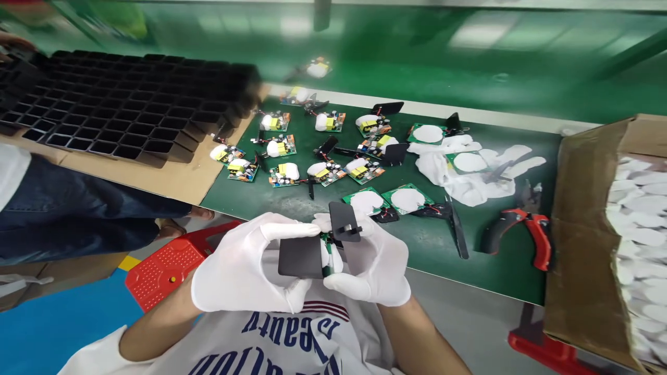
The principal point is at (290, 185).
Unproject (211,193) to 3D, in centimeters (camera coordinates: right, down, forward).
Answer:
(-14.9, 2.0, 32.8)

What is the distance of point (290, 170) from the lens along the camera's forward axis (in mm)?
297

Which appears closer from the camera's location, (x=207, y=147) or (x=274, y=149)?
(x=274, y=149)

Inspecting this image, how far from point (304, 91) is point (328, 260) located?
395 mm

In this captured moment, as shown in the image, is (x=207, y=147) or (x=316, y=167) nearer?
(x=316, y=167)

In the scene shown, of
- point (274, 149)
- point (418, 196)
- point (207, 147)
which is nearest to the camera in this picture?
point (418, 196)

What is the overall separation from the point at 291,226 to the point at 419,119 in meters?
0.368

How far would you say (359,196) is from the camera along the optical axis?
0.881 feet

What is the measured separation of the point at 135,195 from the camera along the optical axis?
0.595 meters

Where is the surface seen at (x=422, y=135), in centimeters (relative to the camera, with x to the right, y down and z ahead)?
(22.4, -11.2, 29.2)

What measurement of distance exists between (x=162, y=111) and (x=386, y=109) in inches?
16.93

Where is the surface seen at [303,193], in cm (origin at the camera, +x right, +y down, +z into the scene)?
(2.3, 1.9, 30.4)

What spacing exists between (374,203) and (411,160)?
0.134 m

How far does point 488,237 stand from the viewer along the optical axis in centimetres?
24.8

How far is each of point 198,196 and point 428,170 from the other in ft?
1.323

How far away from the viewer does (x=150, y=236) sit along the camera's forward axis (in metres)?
0.821

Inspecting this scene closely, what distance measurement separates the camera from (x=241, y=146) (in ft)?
1.156

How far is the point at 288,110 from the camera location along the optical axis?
0.365 meters

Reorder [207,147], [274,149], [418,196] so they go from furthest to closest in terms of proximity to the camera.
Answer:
[207,147] → [274,149] → [418,196]

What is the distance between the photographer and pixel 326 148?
306 mm

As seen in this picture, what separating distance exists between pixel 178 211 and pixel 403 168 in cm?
89.6

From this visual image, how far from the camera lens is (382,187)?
11.69 inches
